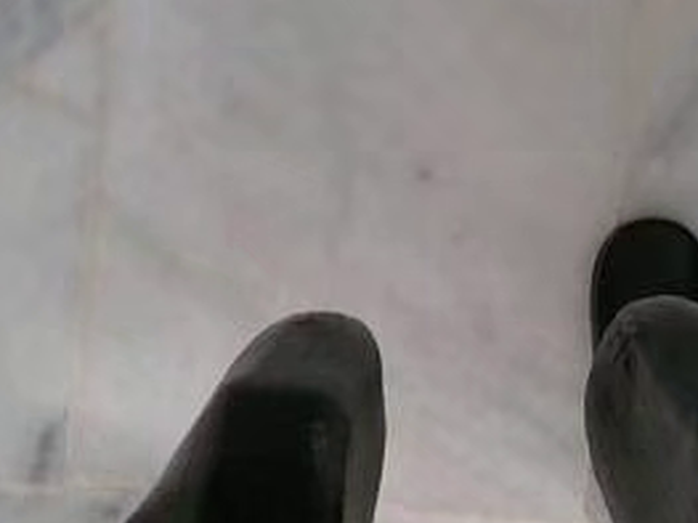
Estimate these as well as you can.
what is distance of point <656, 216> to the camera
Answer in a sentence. Seen from the camera, point <656, 216> lies at a depth of 63.9 centimetres.
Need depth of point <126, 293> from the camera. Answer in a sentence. The camera depth at point <126, 293> is 70.8 centimetres.
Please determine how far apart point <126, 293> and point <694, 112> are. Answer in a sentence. Between point <126, 293> and point <694, 112>, the distance is 37.6 centimetres.
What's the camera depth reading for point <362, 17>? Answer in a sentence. In camera coordinates, point <362, 17> has a depth of 66.9 centimetres.
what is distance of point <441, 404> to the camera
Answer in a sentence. The camera sees point <441, 404> at a depth of 67.2 centimetres.
